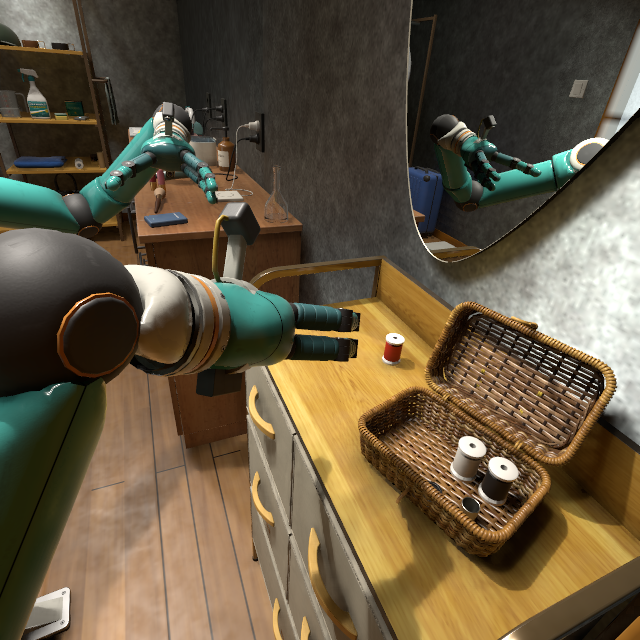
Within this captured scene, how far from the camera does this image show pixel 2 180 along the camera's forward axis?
70.5cm

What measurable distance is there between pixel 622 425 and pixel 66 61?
3.681 metres

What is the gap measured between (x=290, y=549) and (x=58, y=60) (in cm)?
350.6

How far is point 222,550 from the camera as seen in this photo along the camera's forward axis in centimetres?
114.4

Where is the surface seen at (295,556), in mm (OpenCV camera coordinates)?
(-36, 351, 596)

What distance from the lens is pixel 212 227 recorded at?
3.574ft

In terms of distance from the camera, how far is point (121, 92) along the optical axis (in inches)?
117.85

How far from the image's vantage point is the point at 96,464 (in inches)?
53.56

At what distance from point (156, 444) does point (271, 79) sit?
129.0 cm

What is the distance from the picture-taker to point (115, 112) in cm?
281.2

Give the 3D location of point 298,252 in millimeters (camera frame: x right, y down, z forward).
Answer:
(-65, -204, 1213)

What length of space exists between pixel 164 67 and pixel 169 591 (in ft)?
11.004

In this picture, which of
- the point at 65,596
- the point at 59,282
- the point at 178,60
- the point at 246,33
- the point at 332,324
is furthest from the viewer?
the point at 178,60

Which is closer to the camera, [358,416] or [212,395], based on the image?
[212,395]

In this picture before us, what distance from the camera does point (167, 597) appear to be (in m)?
1.035

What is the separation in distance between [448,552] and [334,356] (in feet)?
0.747

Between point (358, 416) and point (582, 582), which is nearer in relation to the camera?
point (582, 582)

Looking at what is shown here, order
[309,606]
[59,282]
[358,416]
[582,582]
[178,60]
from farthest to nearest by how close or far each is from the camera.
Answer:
[178,60] → [309,606] → [358,416] → [582,582] → [59,282]

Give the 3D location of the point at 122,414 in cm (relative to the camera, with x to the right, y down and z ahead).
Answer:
(-76.6, 36.7, 156.0)

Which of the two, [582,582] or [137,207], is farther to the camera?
[137,207]

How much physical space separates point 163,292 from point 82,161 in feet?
10.621

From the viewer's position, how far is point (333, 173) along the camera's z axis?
951 millimetres

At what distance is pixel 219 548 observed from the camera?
1.148 metres
